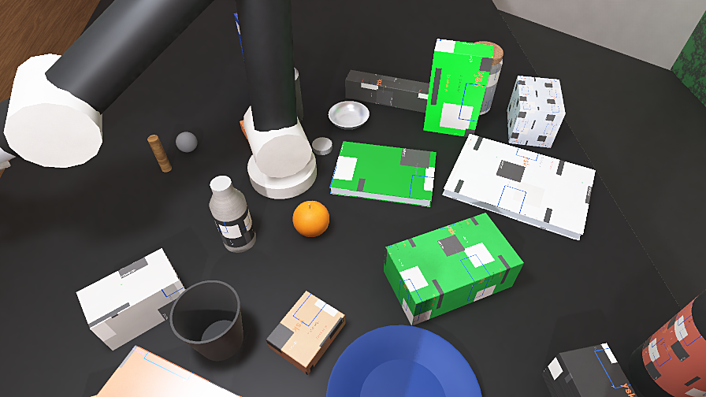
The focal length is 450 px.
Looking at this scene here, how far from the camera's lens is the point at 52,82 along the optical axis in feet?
1.706

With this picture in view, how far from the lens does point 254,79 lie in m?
0.663

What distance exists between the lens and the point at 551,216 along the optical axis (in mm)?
764

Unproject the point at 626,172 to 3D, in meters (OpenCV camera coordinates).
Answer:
(1.179, -0.114, 1.963)

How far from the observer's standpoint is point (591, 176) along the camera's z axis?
82.2 cm

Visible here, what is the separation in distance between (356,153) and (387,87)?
0.183 m

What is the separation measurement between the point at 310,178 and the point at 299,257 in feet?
0.510

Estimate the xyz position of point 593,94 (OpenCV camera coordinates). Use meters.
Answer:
(1.226, -0.528, 2.316)

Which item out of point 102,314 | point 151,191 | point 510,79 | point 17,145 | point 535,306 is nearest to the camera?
point 17,145

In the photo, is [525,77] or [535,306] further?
[525,77]

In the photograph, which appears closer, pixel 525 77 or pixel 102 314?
pixel 102 314

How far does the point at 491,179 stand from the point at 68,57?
66.0cm

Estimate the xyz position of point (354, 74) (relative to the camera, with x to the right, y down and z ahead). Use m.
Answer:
(0.003, -0.268, 0.983)

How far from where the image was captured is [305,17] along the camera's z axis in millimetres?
1242

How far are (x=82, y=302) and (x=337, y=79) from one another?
69.2 cm

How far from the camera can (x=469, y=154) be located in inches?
33.94

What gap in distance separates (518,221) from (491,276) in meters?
0.183

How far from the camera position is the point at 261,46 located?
61.9 cm

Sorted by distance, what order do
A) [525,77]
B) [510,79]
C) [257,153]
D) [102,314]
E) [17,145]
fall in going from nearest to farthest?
[17,145]
[102,314]
[257,153]
[525,77]
[510,79]

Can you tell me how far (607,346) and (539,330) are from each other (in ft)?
0.338

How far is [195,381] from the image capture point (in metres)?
0.318

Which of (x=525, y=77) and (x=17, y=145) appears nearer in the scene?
(x=17, y=145)

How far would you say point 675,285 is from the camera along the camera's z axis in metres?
1.604
